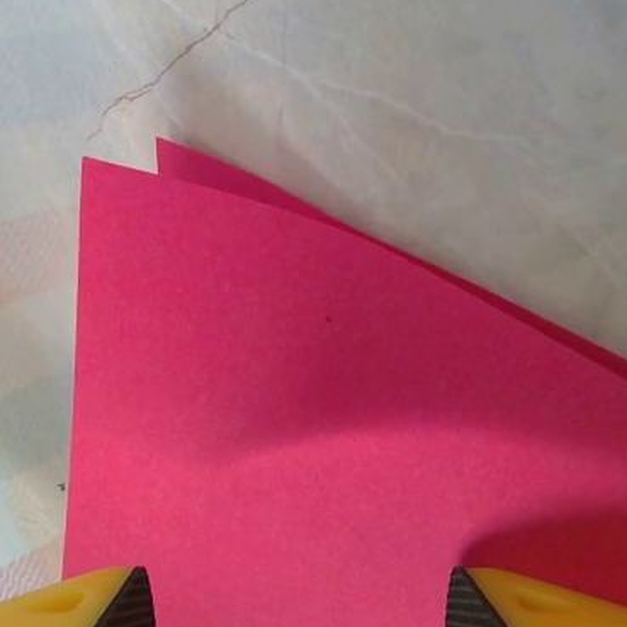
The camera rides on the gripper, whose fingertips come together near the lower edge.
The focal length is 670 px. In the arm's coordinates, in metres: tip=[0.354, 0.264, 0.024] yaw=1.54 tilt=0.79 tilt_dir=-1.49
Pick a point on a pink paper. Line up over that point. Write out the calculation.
Pink paper: pixel (316, 423)
Where the gripper would land: (371, 542)
Gap right in the picture ~ -0.012 m
Gap up in the picture ~ 0.017 m
Picture right, in the arm's axes = (cos(yaw), sin(yaw)) = (cos(1.54), sin(1.54)) = (0.031, 1.000)
Picture up, in the arm's axes = (-sin(yaw), cos(yaw)) = (-1.000, 0.031)
Move = gap right * picture right + gap up * picture up = -0.012 * (0.031, 1.000) + 0.017 * (-1.000, 0.031) = (-0.017, -0.011) m
New position = tip + move = (0.354, 0.264) + (-0.017, -0.011) = (0.337, 0.253) m
Distance to move = sqrt((-0.017)**2 + (-0.011)**2) = 0.02025 m
Lined up to begin with (within 0.02 m)? 0.02025 >= 0.02, so no
